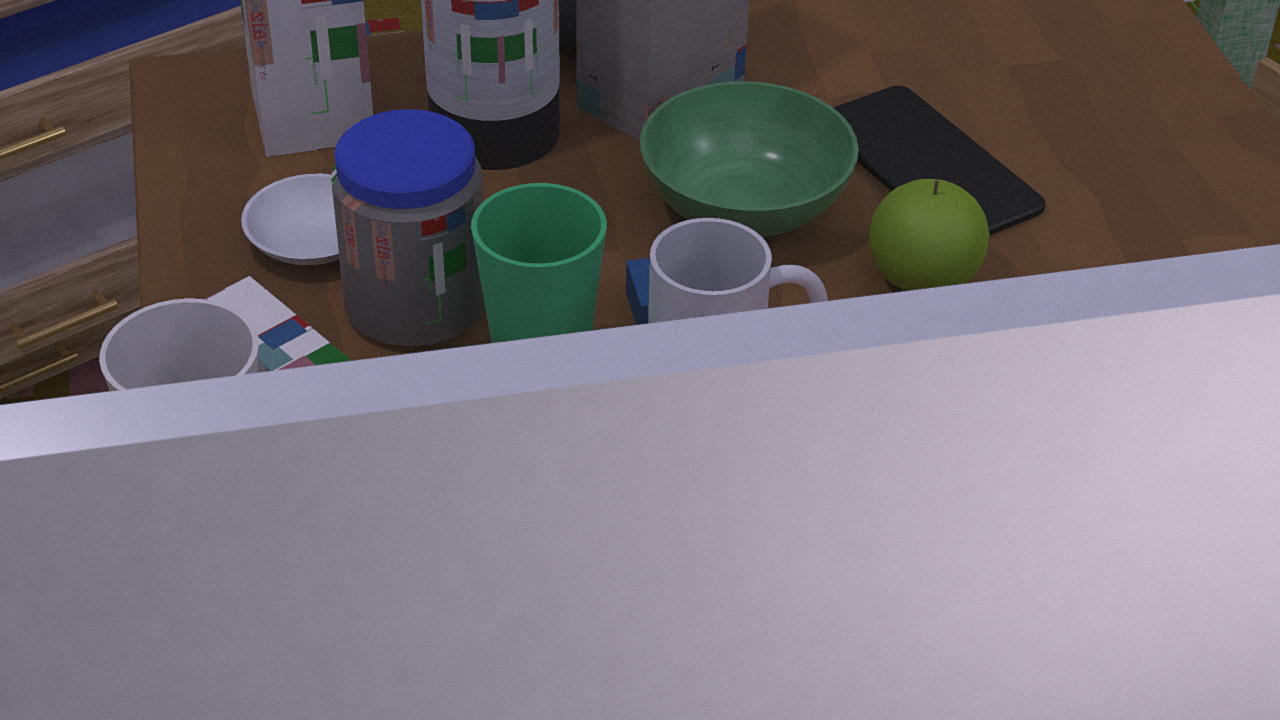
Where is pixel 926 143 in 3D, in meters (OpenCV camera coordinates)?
(0.192, -0.145, 1.373)

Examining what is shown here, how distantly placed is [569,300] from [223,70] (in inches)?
16.91

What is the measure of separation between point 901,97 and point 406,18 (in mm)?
1832

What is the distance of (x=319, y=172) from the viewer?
135.2 cm

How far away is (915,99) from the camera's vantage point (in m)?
1.41

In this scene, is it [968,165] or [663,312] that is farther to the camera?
[968,165]

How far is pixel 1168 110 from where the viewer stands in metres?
1.42

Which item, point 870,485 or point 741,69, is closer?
point 870,485

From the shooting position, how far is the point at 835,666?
62.1 centimetres

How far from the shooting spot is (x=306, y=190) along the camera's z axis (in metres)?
1.32

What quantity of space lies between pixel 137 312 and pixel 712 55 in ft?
1.53

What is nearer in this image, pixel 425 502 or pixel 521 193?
pixel 425 502

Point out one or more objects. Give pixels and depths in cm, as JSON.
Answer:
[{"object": "bowl", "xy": [749, 154], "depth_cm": 135.9}, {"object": "jar", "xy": [408, 227], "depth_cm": 115.7}]

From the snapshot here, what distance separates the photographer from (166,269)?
1275 mm

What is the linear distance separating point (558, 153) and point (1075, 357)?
848 millimetres

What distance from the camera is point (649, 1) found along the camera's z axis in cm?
130.3

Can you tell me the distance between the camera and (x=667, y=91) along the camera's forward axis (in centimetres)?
136.5

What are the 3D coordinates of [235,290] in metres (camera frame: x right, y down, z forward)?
(-0.237, -0.041, 1.201)
